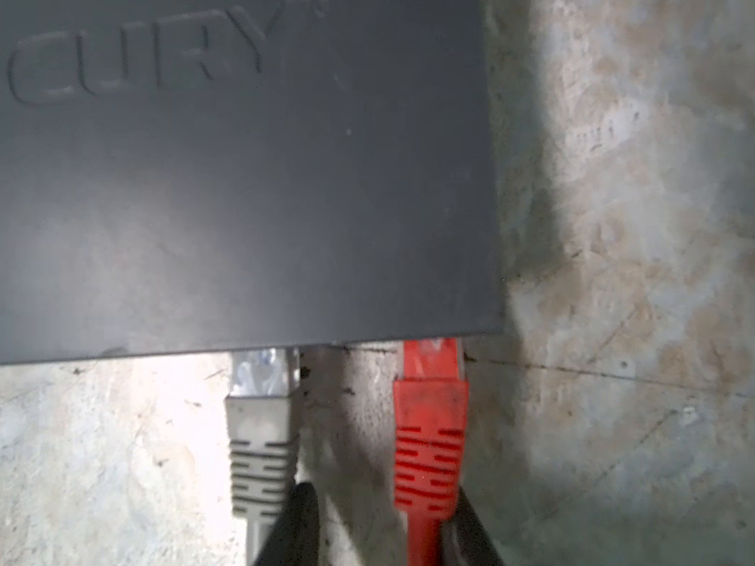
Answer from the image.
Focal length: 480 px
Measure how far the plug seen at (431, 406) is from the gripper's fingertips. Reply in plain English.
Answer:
The gap from the gripper tips to the plug seen at (431, 406) is around 1.1 in.
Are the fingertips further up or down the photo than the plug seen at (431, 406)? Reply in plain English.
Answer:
The fingertips are further down in the photo.
